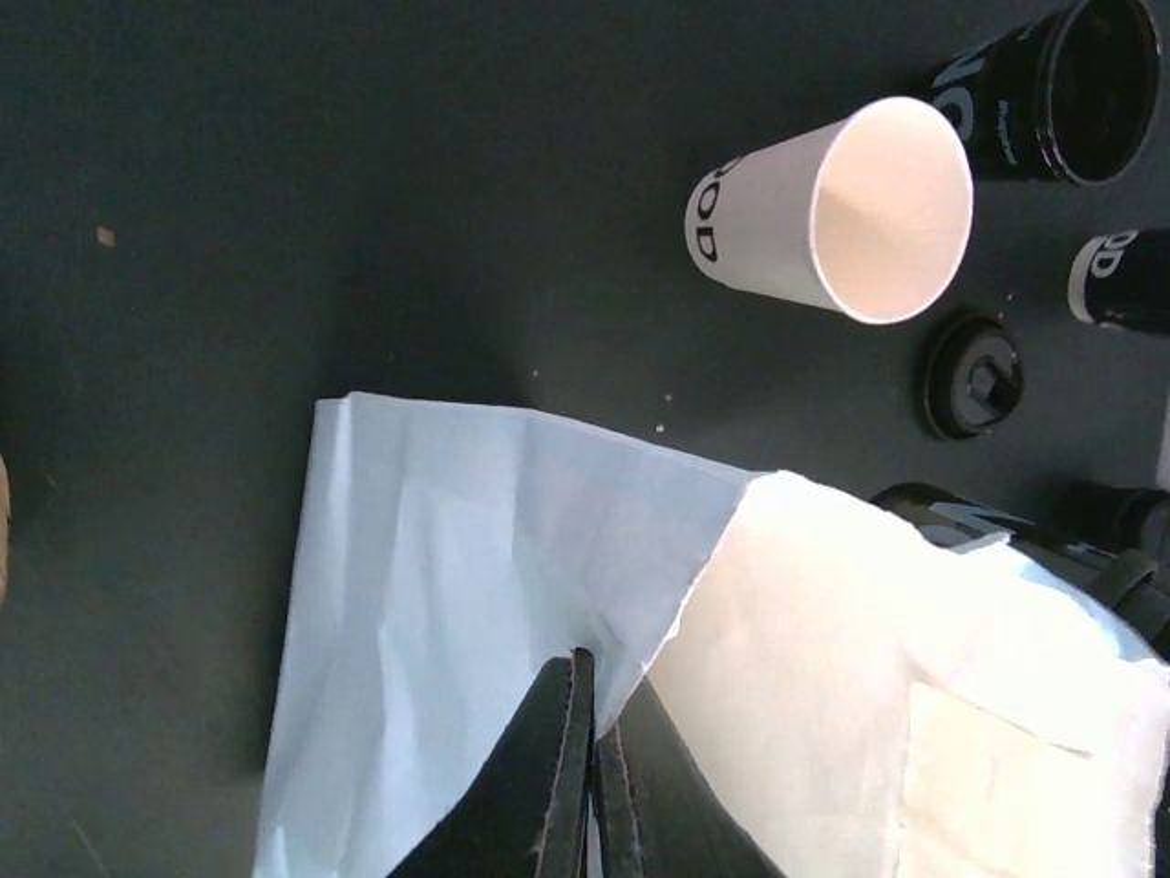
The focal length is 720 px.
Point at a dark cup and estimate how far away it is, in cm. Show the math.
Position in the image: (1119, 278)
Endpoints: (1118, 233), (1118, 326)
Span in the image = 326 - 233 = 93 px
True span ≈ 6.5 cm
Distance = focal length · true span / span in the image = 720 · 6.5 / 93 = 50.3 cm
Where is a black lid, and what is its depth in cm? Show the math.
Position in the image: (973, 392)
Endpoints: (973, 315), (973, 436)
Span in the image = 436 - 315 = 121 px
True span ≈ 8.0 cm
Distance = focal length · true span / span in the image = 720 · 8.0 / 121 = 47.6 cm
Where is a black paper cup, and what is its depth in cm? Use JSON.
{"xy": [1083, 92], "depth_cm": 37.9}
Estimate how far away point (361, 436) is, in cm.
29.1
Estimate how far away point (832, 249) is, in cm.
35.4
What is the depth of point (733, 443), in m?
0.418
